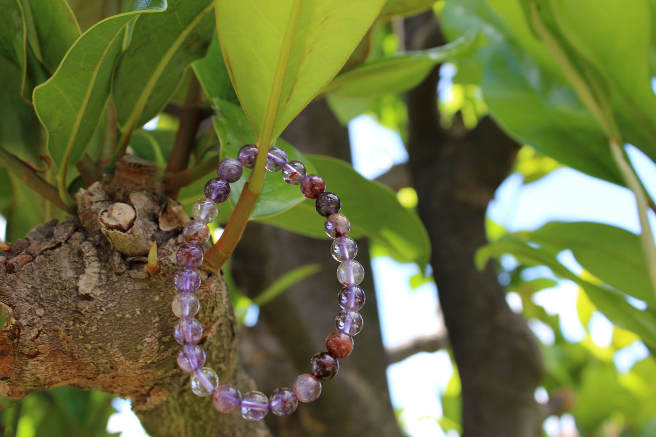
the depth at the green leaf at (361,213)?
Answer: 23 cm
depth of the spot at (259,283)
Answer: 35 cm
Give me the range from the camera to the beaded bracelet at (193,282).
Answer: 16 cm
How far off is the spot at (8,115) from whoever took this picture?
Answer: 20 cm
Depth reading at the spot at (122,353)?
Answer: 17 cm
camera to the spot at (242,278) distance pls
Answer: 35 cm
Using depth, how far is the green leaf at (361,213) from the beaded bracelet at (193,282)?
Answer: 8 cm
